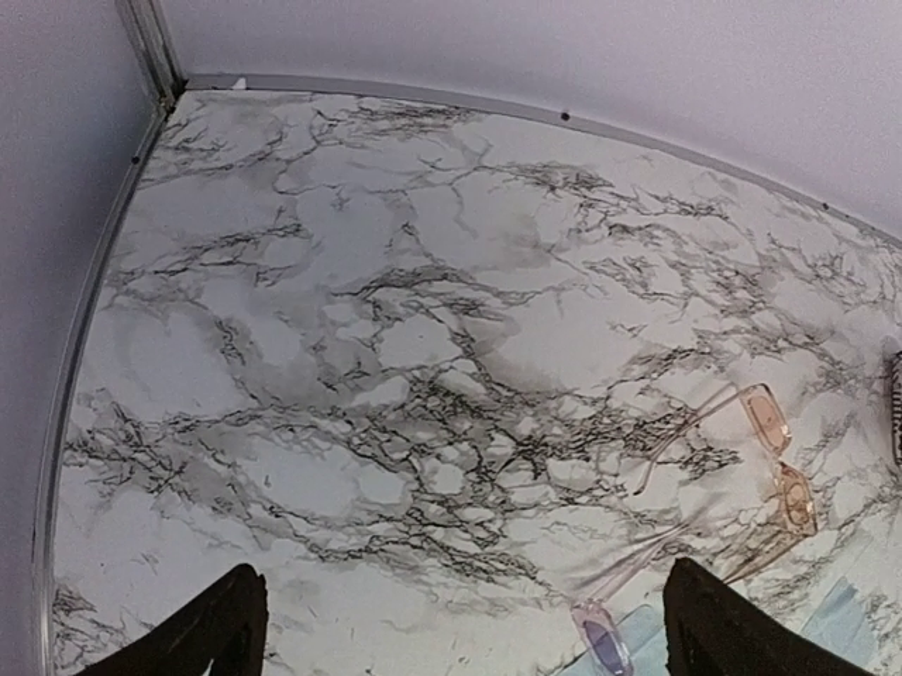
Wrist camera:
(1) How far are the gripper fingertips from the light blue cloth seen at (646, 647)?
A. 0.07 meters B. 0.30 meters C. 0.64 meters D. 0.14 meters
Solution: B
